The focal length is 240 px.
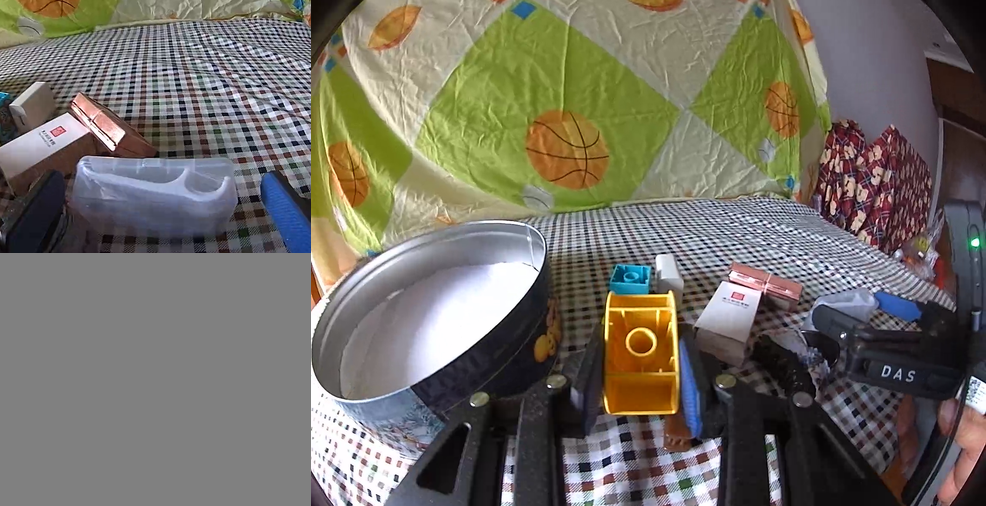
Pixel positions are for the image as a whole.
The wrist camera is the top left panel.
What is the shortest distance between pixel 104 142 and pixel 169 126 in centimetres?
7.6

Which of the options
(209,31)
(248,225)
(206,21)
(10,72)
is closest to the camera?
(248,225)

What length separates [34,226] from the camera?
3.09 inches

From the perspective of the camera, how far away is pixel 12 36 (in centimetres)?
46.9

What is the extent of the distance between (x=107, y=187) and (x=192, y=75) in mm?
210

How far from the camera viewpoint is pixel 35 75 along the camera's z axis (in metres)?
0.337

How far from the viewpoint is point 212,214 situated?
0.107 metres

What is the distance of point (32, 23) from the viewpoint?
17.70 inches

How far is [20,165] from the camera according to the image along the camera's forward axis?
0.496ft

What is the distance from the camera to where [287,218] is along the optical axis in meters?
0.082

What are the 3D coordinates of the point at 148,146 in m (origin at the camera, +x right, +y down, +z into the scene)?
(-0.005, 0.014, 0.173)

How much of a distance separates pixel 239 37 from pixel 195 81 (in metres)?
0.191

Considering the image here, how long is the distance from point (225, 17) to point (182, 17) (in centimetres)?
10.2

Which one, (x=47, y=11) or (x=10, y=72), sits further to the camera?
(x=47, y=11)

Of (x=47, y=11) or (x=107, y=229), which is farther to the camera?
(x=47, y=11)

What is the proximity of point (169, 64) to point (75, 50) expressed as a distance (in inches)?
7.77

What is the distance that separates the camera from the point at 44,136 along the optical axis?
0.176 metres

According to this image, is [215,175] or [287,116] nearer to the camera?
[215,175]

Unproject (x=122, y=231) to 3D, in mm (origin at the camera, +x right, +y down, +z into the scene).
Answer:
(-21, 66, 138)

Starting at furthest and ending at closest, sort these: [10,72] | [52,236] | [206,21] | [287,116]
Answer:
[206,21]
[10,72]
[287,116]
[52,236]

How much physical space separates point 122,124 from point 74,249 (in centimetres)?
9.0

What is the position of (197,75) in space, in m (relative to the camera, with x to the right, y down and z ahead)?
(0.052, -0.063, 0.287)

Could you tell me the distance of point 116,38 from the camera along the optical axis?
0.434m
